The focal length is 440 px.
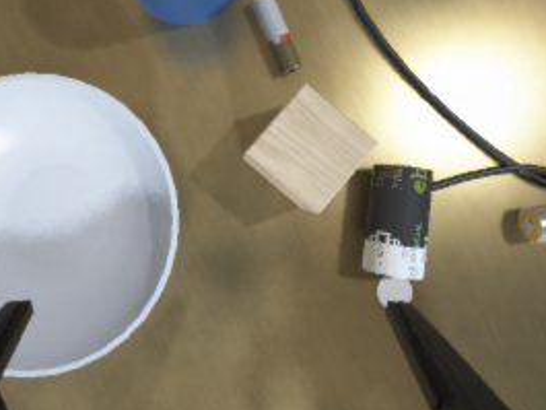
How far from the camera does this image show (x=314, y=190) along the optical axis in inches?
8.58

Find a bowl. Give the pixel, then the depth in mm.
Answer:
(31, 219), 258 mm

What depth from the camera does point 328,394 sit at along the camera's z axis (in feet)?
0.94

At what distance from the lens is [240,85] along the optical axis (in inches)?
10.64

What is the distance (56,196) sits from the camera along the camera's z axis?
258mm

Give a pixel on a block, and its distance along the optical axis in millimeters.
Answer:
(310, 149), 217 millimeters

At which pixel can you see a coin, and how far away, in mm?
(394, 289), 284 mm

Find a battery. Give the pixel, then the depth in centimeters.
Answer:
(398, 221), 25.1 centimeters

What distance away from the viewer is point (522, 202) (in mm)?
291

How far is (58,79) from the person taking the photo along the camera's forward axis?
0.22 metres
